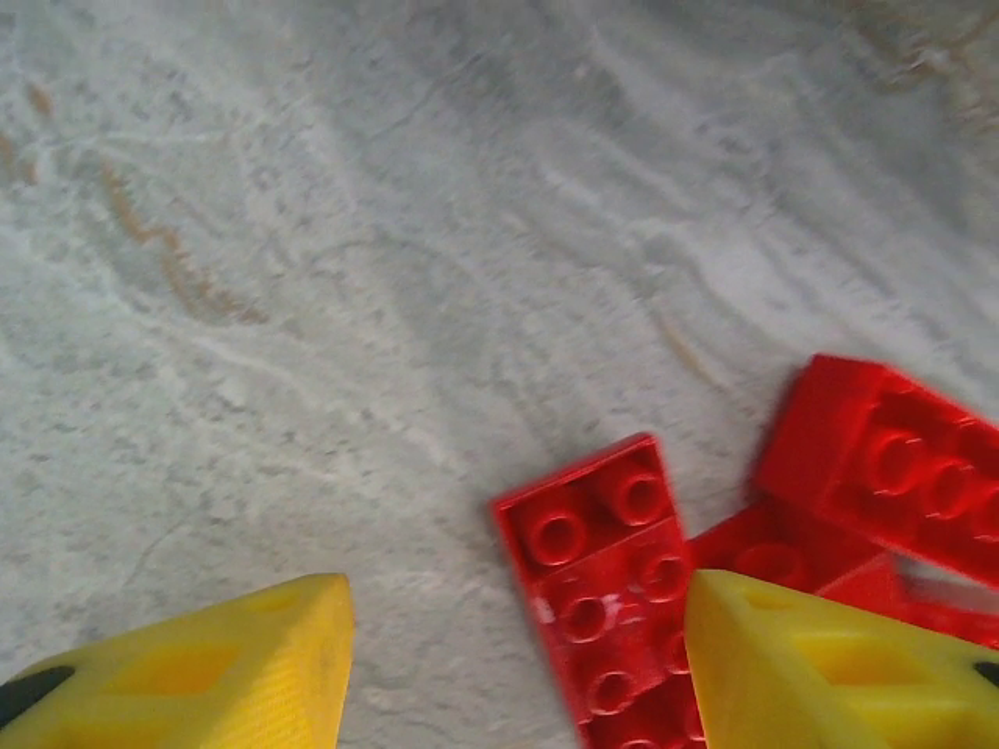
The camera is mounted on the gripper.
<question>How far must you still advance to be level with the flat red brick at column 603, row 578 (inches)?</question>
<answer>0.5 in</answer>
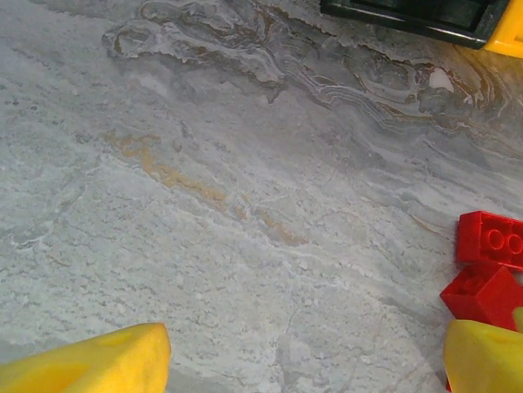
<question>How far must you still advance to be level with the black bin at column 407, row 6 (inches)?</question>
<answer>7.5 in</answer>
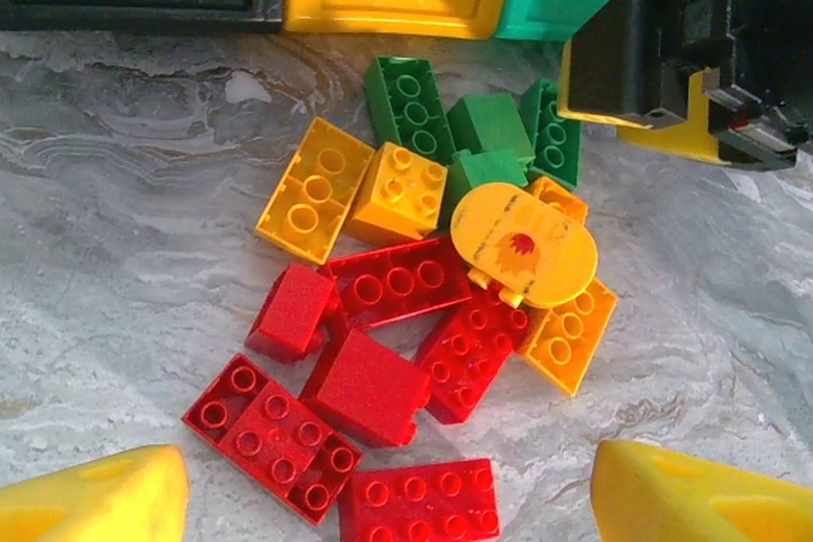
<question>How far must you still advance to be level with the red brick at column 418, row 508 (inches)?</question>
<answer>3.4 in</answer>
